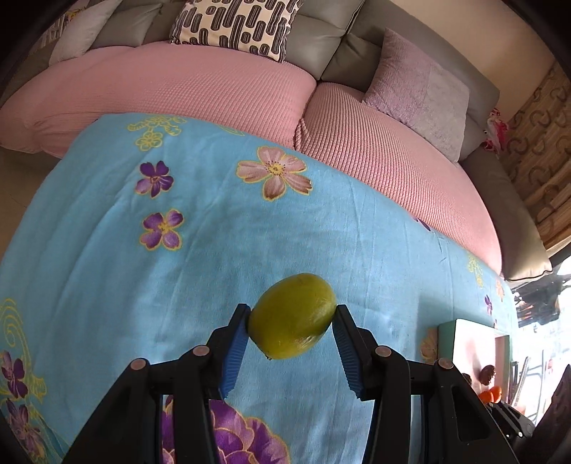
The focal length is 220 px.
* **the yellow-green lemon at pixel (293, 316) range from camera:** 9.9 centimeters
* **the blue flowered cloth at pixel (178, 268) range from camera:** 16.3 centimeters
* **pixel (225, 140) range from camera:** 23.8 centimeters
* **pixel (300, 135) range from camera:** 36.0 centimeters
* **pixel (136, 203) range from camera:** 16.7 centimeters
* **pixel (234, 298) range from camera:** 17.1 centimeters
